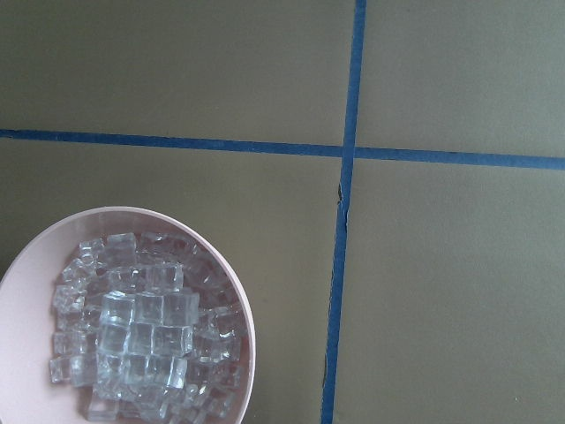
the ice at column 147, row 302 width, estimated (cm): 2.3
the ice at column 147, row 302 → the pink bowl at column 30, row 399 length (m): 0.119
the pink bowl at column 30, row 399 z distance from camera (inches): 12.6
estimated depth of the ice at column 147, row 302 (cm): 32.2
